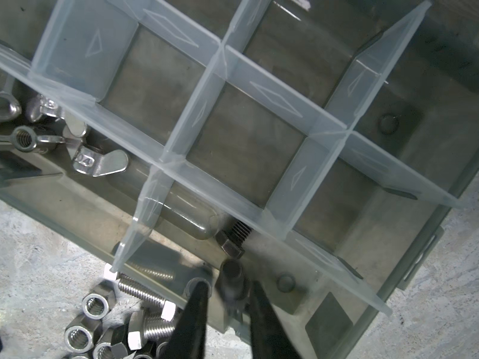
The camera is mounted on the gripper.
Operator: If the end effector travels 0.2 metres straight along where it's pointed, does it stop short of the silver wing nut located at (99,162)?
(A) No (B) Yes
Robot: A
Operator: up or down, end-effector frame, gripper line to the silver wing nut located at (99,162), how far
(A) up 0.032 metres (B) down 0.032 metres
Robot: A
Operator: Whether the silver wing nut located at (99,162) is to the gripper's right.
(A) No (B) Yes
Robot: A
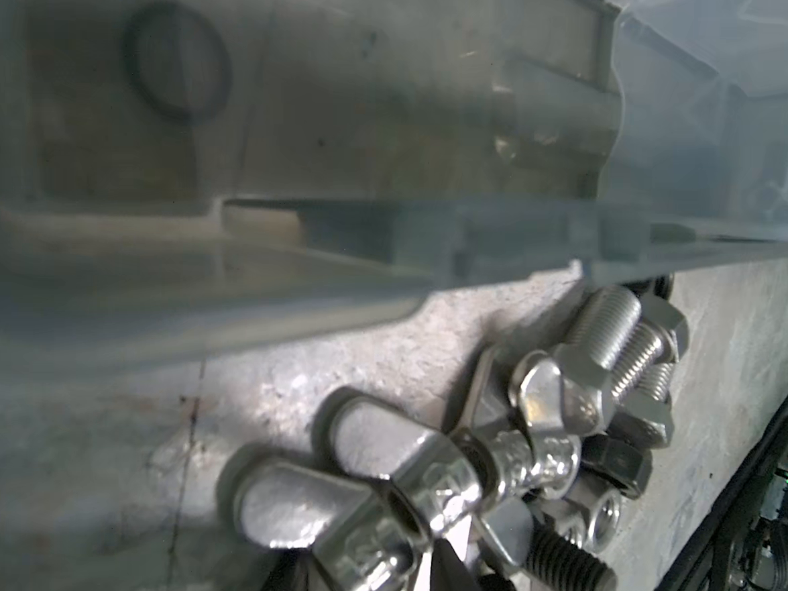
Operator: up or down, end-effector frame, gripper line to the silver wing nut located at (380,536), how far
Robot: up 0.007 metres
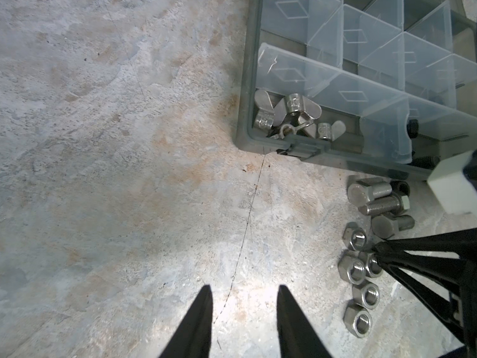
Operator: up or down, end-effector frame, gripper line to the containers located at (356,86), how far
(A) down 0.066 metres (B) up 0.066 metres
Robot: B
